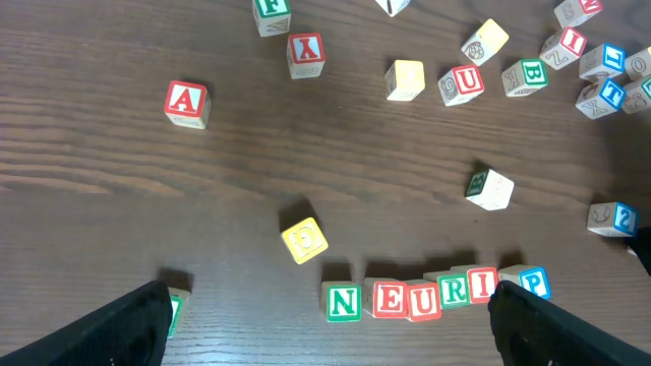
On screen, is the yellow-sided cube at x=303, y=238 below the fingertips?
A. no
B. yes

A

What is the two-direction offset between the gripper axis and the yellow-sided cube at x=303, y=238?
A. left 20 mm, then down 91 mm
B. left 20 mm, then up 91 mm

A

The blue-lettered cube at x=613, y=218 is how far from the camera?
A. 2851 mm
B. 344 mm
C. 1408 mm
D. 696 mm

B

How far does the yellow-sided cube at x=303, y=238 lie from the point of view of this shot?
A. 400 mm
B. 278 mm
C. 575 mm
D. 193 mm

B

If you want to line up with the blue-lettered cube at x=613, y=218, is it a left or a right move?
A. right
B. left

A

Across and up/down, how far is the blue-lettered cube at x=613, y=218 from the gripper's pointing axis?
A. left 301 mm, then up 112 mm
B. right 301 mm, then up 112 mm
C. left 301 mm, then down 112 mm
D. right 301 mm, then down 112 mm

D

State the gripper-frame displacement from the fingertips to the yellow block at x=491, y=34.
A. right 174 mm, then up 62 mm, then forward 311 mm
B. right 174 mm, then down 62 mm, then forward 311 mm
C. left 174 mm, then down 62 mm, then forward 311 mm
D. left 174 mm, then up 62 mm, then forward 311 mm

A

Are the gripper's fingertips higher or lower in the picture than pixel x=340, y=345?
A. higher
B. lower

A

